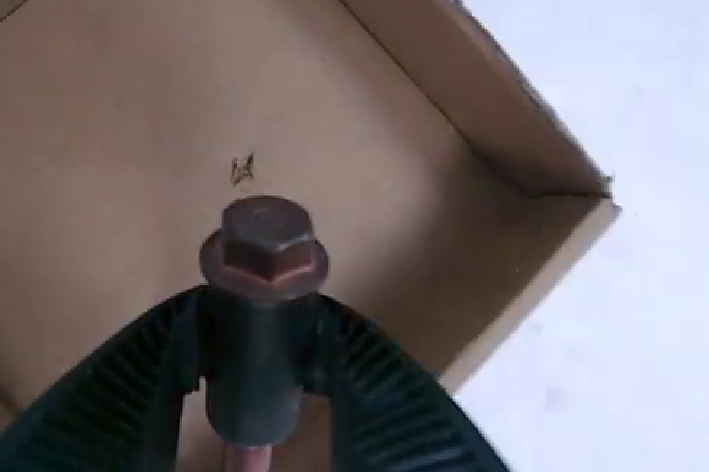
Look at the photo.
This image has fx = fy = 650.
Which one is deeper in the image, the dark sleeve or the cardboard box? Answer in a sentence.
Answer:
Of the cardboard box and the dark sleeve, the more remote from the camera is the cardboard box.
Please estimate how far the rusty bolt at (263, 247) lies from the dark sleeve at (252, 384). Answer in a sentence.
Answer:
Measured point to point, the rusty bolt and the dark sleeve are 29 millimeters apart.
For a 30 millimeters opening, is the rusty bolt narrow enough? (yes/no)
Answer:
yes
